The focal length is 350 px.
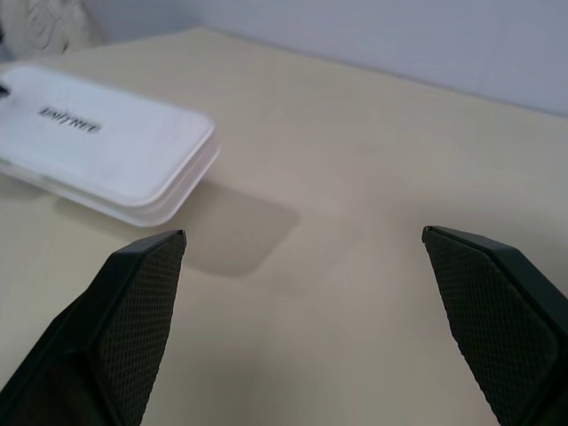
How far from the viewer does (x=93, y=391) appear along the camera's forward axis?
0.188ft

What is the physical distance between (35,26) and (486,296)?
3.538 feet

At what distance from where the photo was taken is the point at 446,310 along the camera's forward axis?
0.09m

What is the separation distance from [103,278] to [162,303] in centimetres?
1.9

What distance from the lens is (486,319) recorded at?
2.85 inches

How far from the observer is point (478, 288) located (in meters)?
0.07

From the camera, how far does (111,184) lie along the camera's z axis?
0.21 m

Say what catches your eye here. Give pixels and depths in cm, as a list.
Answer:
- box [107,151]: 22.7 cm

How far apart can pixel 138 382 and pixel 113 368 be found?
11 millimetres

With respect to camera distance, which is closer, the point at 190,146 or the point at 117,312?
the point at 117,312

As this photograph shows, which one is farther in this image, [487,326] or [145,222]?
[145,222]

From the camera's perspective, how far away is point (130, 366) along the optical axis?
0.215 feet

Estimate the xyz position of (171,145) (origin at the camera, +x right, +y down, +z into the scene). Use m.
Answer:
(-0.071, -0.045, 0.231)

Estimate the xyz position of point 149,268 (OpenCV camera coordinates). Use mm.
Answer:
(-28, 12, 76)

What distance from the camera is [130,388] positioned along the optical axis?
66 mm

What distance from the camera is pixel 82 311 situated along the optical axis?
6.1cm
